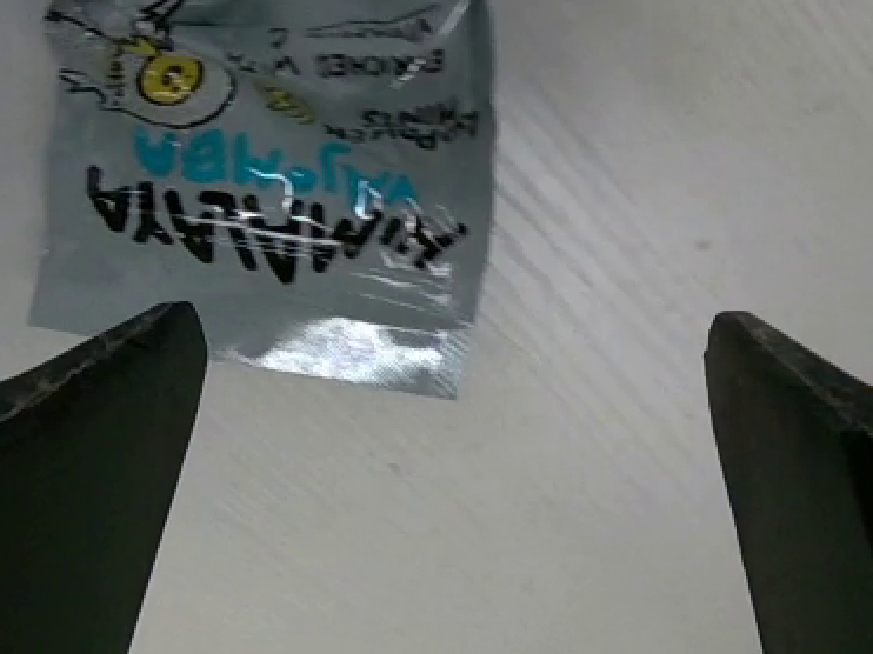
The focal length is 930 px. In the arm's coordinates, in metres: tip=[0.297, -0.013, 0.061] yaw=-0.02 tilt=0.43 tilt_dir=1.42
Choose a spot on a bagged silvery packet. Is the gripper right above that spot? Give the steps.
Bagged silvery packet: at (269, 158)
Going straight down, the gripper lands at: (446, 222)
Offset right in the picture ≈ -0.033 m
Offset up in the picture ≈ 0.015 m
Picture right, in the arm's axes = (cos(yaw), sin(yaw)) = (cos(-0.02), sin(-0.02)) = (1.000, -0.020)
Picture up, in the arm's axes = (-sin(yaw), cos(yaw)) = (0.020, 1.000)
Move = offset right × picture right + offset up × picture up = -0.033 × (1.000, -0.020) + 0.015 × (0.020, 1.000) = (-0.033, 0.016) m
Goal = tip + move = (0.297, -0.013) + (-0.033, 0.016) = (0.264, 0.003) m
Distance to move = √((-0.033)² + 0.016²) = 0.037 m
Lined up (within 0.02 m)? 0.037 ≥ 0.02, so no
